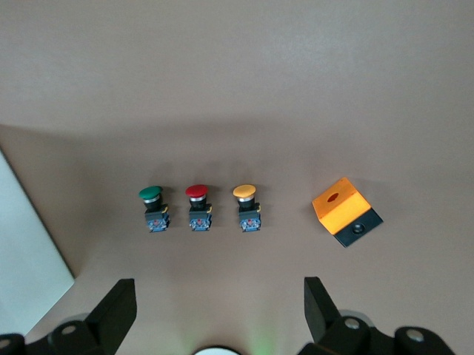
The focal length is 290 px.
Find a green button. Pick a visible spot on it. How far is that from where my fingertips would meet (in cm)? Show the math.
Where the fingertips would meet: pixel (219, 282), depth ~ 16.4 cm
Green button: pixel (150, 192), depth ~ 50.0 cm
Ahead = object depth - fingertip depth = 50.0 - 16.4 = 33.6 cm
Right of the fingertips ~ -14.2 cm
Down from the fingertips ~ -3.5 cm
Distance = sqrt(ahead**2 + right**2 + down**2) = sqrt(33.6**2 + (-14.2)**2 + (-3.5)**2) = 36.6 cm
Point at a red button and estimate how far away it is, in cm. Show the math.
Pixel: (195, 191)
Edge pixels: (185, 191), (207, 191)
Span in the image = 207 - 185 = 22 px
True span ~ 3.7 cm
Depth = focal length * true span / span in the image = 290 * 3.7 / 22 = 48.8 cm
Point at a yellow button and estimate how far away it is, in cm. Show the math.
Pixel: (242, 191)
Edge pixels: (233, 191), (255, 191)
Span in the image = 255 - 233 = 22 px
True span ~ 3.6 cm
Depth = focal length * true span / span in the image = 290 * 3.6 / 22 = 47.5 cm
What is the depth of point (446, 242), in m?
0.508
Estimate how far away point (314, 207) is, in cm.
48.1
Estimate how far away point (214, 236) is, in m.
0.545
